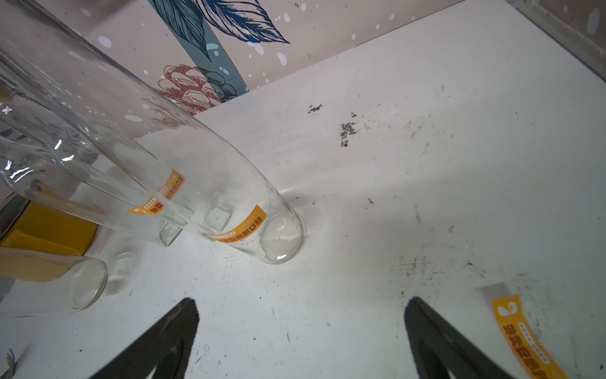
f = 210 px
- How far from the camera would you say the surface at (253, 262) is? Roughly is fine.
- 30 cm
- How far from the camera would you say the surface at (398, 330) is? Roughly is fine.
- 20 cm
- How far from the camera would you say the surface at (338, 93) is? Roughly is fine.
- 40 cm
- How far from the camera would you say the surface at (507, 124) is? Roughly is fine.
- 25 cm
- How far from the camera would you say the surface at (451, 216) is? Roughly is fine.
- 23 cm
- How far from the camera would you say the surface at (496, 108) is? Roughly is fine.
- 27 cm
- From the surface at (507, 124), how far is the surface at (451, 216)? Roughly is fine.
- 13 cm
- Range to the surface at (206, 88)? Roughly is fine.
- 56 cm
